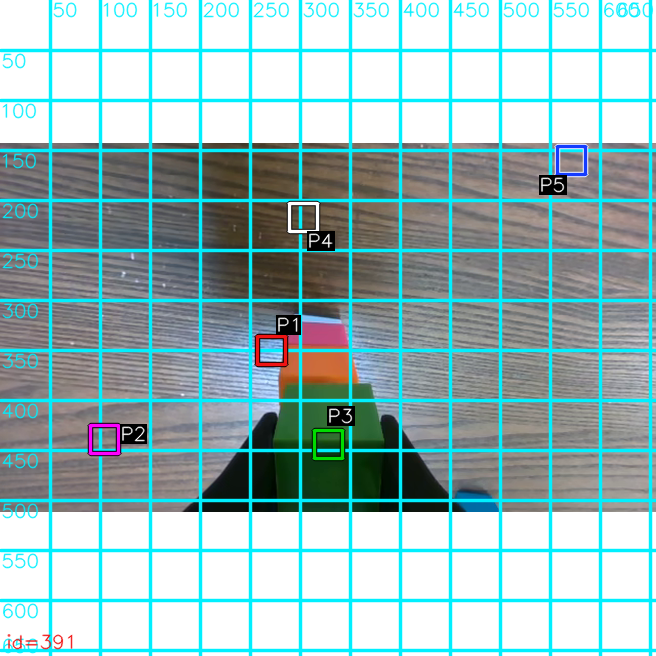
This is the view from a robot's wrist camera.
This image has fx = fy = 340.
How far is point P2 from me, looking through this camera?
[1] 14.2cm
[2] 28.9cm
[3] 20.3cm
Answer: [3]
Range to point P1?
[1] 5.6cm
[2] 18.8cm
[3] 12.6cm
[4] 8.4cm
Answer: [2]
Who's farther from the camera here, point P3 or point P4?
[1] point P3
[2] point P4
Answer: [2]
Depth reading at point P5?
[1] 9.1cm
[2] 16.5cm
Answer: [2]
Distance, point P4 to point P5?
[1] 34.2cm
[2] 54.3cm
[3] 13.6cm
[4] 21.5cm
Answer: [3]
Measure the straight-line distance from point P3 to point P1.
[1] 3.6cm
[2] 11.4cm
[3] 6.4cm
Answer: [2]
